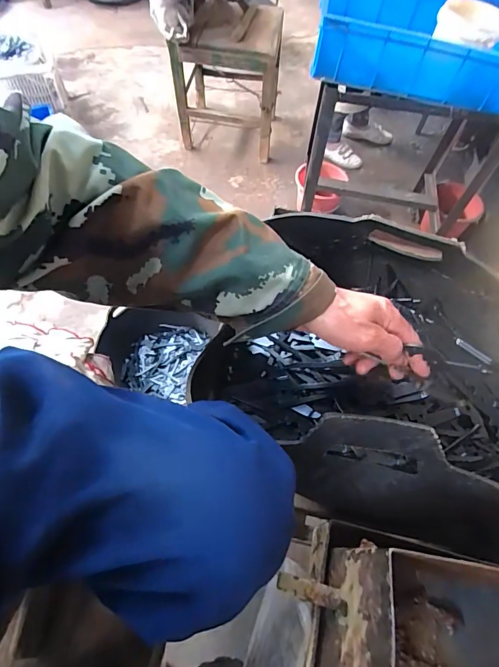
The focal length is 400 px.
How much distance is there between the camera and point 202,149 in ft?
6.721

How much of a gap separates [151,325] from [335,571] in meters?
1.010

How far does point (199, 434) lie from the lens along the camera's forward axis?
0.885 feet

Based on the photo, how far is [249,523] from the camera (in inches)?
9.41

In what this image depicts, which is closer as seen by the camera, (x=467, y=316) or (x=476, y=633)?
(x=476, y=633)

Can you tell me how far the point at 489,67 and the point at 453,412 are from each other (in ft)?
3.049

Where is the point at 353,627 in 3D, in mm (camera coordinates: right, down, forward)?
(81, 227, 309)

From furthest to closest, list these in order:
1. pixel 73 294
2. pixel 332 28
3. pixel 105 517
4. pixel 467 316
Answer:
pixel 332 28, pixel 467 316, pixel 73 294, pixel 105 517

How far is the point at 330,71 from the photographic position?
1.007 metres

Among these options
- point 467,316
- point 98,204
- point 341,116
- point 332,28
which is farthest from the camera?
point 341,116

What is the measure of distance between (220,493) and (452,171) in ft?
7.072

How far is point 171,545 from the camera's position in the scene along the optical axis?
22.7cm

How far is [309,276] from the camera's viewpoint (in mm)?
347

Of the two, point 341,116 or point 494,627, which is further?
point 341,116

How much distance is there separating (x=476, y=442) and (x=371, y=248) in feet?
0.894

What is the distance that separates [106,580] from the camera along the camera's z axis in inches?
10.20

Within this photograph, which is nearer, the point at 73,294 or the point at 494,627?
the point at 73,294

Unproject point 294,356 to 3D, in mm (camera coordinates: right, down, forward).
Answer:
(58, 30, 510)

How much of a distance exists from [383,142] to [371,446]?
209.4cm

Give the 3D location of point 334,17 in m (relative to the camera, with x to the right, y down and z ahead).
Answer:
(0.200, -0.734, 0.914)

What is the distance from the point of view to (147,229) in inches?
12.40

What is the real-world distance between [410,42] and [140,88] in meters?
1.907

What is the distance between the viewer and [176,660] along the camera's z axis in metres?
0.974
